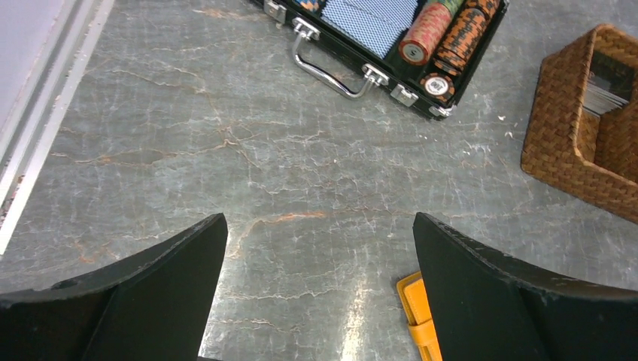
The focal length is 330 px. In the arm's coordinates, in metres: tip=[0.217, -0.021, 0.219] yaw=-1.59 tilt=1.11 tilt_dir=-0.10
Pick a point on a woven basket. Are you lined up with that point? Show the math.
Woven basket: pixel (578, 157)
Going straight down, the gripper lands at: (287, 242)
Error right in the image ≈ 0.307 m
Error up in the image ≈ 0.088 m
Image right, in the arm's axes = (cos(yaw), sin(yaw)) = (cos(-1.59), sin(-1.59)) = (-0.019, -1.000)
Image up, in the arm's axes = (-sin(yaw), cos(yaw)) = (1.000, -0.019)
Move = error right * image right + error up * image up = 0.307 * (-0.019, -1.000) + 0.088 * (1.000, -0.019) = (0.082, -0.309) m
New position = tip + move = (0.217, -0.021) + (0.082, -0.309) = (0.299, -0.330) m
Distance to move = sqrt(0.082^2 + (-0.309)^2) = 0.320 m
Lined up (within 0.02 m)? 0.320 >= 0.02, so no
